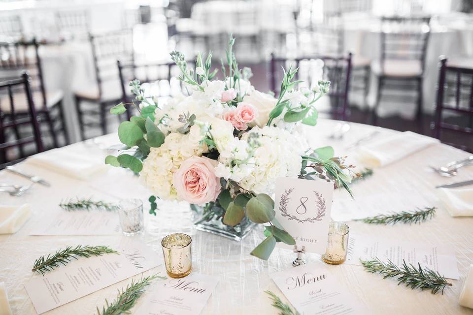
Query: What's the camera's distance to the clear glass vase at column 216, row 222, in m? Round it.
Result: 1.06 metres
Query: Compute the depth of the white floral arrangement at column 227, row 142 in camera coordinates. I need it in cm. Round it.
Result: 88 centimetres
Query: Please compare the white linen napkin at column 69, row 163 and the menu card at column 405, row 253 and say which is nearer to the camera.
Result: the menu card
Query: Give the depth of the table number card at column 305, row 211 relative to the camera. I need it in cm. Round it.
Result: 93 centimetres
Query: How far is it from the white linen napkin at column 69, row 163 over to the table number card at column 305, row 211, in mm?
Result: 632 millimetres
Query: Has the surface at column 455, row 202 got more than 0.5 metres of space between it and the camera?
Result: yes
